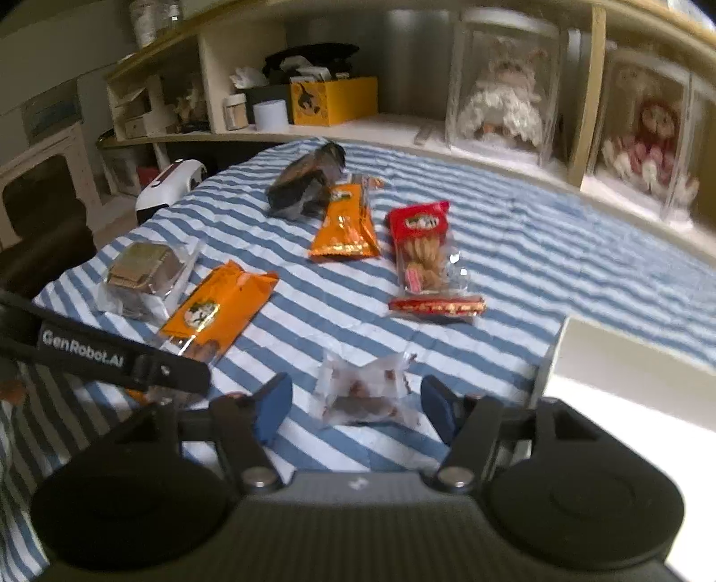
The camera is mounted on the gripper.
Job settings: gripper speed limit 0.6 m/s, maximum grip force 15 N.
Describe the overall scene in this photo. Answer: A gripper reaches over a surface covered with a striped cloth, where several wrapped snack packets are spread out. An open white box sits at the right, and another gripper-like arm comes in from the left. Behind the surface is a wooden shelf holding various items, including dolls in clear cases.
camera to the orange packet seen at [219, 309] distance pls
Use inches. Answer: Roughly 8.0 in
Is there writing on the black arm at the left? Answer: Yes, there is.
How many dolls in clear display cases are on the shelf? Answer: There are two dolls in clear cases.
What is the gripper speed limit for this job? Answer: The gripper speed limit is 0.6 m/s.
